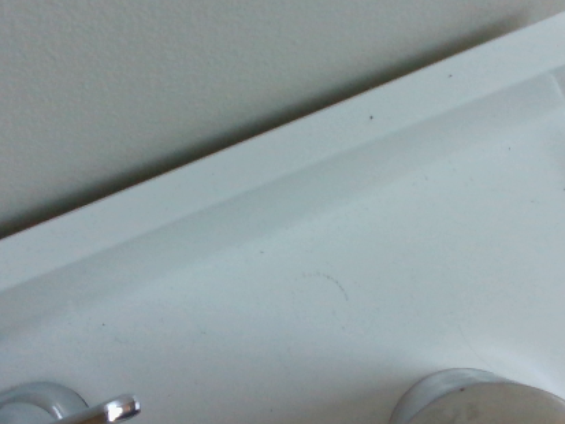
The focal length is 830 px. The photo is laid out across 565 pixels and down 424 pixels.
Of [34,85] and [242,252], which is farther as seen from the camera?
[242,252]

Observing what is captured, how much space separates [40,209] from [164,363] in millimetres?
79

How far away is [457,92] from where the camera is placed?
10.95 inches

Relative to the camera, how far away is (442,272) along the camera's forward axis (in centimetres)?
32.6

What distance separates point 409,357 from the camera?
0.324 meters

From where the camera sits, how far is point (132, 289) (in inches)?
12.96

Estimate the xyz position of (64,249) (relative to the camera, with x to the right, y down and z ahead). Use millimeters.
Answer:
(-73, 13, 281)

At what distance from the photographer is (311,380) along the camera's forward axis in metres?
0.326

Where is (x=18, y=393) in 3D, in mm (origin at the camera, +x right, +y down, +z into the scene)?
(-101, 70, 326)

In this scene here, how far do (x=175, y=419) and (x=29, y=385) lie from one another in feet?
0.192

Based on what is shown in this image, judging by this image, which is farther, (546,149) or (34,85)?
(546,149)

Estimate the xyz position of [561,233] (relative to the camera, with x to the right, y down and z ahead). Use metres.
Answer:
(0.110, 0.008, 0.324)

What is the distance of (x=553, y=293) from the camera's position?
0.323m

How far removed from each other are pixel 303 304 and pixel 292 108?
0.272ft

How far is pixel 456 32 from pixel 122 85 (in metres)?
0.113

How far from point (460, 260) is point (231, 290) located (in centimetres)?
9.1

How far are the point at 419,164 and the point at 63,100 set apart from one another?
0.490ft

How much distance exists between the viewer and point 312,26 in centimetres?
24.0

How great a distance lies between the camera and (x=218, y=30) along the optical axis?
0.741ft

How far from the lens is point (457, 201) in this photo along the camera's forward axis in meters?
0.328

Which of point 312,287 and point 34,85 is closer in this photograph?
point 34,85
